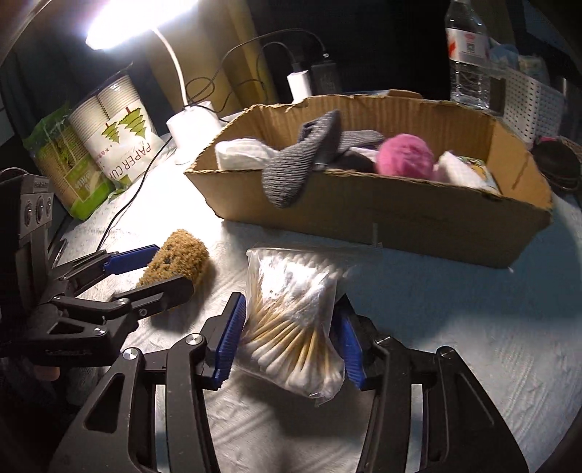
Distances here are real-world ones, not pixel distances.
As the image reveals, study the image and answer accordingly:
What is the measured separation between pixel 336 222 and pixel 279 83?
554mm

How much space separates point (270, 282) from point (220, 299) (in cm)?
6.4

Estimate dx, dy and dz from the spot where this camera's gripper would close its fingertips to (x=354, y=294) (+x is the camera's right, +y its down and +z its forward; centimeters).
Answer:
(4.1, -0.1, 0.5)

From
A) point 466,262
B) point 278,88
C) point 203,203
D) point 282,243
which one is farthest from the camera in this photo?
point 278,88

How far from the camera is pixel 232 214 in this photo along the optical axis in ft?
0.635

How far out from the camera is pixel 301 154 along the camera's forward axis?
0.108 metres

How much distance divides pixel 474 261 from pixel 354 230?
0.300ft

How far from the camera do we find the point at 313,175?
0.362ft

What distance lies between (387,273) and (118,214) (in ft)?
1.230

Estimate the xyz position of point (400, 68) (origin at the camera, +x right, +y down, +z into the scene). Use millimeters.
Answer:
(300, -451, 413)

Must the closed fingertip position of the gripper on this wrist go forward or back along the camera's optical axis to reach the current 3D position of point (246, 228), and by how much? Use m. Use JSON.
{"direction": "forward", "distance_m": 0.068}

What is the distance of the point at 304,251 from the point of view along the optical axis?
0.387ft

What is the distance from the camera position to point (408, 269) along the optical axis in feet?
0.436

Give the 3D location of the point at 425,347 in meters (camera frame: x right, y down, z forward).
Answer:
(0.078, 0.062, 0.099)

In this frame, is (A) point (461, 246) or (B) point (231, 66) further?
(B) point (231, 66)

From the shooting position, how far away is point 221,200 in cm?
17.7

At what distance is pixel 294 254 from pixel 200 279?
0.278 feet

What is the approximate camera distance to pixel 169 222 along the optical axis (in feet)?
0.781

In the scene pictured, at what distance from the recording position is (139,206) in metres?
0.293

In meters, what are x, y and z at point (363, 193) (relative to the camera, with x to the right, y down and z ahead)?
(0.039, -0.023, 0.108)

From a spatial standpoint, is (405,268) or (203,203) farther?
(203,203)

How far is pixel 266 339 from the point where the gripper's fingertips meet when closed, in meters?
0.037

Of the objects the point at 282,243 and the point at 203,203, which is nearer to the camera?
the point at 282,243

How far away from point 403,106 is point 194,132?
340mm

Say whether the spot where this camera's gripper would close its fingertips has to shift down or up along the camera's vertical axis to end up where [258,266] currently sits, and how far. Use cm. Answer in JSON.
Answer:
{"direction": "up", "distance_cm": 2.1}

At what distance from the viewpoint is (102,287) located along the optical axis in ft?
0.654

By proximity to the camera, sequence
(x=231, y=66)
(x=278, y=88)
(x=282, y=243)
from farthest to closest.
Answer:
(x=278, y=88) > (x=231, y=66) > (x=282, y=243)
